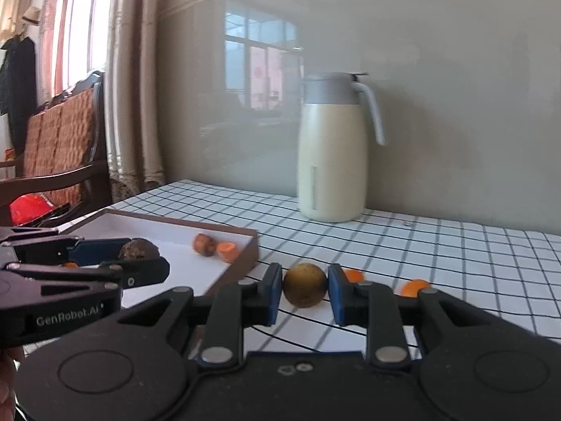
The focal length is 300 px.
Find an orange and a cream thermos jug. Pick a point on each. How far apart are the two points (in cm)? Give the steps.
Orange: at (357, 273), depth: about 34.3 cm
Cream thermos jug: at (333, 140), depth: about 51.0 cm
Difference in the image plane: about 19.2 cm
Depth difference = 51.0 - 34.3 = 16.7 cm
Total distance = sqrt(difference in the image plane^2 + depth difference^2) = sqrt(19.2^2 + 16.7^2) = 25.4 cm
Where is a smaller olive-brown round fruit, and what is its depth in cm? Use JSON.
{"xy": [304, 286], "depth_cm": 12.8}
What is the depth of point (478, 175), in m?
0.515
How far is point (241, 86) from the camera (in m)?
0.702
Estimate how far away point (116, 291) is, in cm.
11.9
